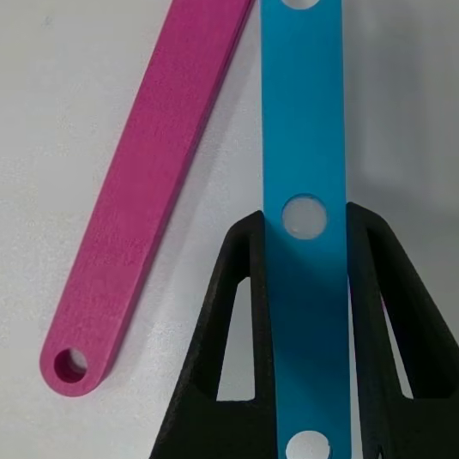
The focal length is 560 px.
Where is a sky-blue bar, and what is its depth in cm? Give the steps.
Position in the image: (303, 91)
Endpoints: (266, 224), (345, 221)
Span in the image = sqrt((345 - 266)^2 + (224 - 221)^2) = 79 px
Physical span ≈ 1.8 cm
Depth = focal length * physical span / span in the image = 560 * 1.8 / 79 = 12.8 cm
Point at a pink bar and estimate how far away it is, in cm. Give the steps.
Position in the image: (155, 168)
Endpoints: (115, 149), (185, 176)
Span in the image = sqrt((185 - 115)^2 + (176 - 149)^2) = 75 px
Physical span ≈ 1.9 cm
Depth = focal length * physical span / span in the image = 560 * 1.9 / 75 = 14.2 cm
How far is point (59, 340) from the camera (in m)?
0.146
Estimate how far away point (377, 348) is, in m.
0.094
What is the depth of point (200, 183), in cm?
14.8
